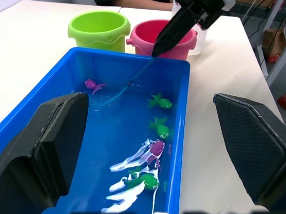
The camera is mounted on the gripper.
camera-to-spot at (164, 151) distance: 22.8 centimeters
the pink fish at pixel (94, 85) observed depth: 32.3 centimeters
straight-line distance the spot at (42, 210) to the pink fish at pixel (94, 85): 27.5 centimeters
